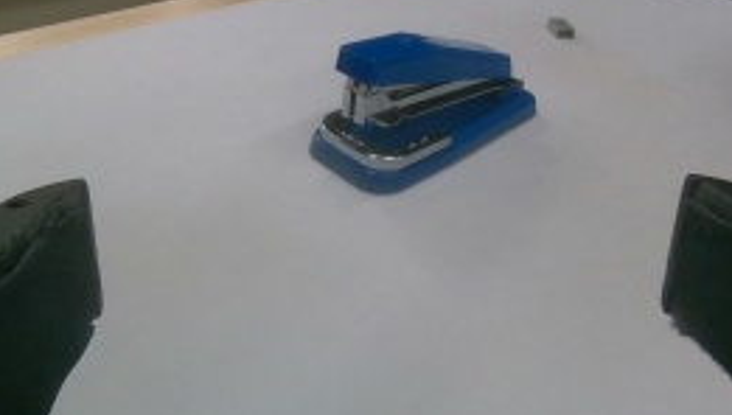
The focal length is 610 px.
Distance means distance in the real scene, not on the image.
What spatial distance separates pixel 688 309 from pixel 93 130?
0.943 ft

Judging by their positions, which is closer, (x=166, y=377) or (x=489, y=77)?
(x=166, y=377)

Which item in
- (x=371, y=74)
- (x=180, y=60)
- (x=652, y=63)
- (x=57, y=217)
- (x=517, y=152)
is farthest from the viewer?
(x=652, y=63)

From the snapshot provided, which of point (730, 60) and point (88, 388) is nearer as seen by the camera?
point (88, 388)

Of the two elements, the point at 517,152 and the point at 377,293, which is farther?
the point at 517,152

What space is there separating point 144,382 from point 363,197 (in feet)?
0.414

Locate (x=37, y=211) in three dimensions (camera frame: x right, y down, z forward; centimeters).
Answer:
(-4.0, 0.1, 7.1)

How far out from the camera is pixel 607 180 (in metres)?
0.303

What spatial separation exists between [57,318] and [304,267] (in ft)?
0.529

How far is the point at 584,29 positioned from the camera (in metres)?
0.481

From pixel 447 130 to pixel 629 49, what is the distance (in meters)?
0.225

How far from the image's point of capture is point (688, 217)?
8.7 cm

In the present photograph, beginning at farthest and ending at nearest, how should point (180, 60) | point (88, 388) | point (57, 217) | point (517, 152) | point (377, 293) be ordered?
point (180, 60) → point (517, 152) → point (377, 293) → point (88, 388) → point (57, 217)

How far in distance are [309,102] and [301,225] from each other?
0.114 m

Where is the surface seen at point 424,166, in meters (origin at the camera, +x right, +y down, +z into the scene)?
(0.027, -0.019, 0.287)

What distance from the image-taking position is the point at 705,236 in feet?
0.276

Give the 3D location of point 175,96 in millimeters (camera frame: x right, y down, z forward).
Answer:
(-110, -64, 339)

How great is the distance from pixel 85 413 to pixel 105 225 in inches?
3.49

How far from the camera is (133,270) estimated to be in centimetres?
22.4

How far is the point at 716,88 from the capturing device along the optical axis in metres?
0.406

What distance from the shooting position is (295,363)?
0.198 metres

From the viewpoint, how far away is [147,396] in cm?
18.2

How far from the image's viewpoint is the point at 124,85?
345 mm
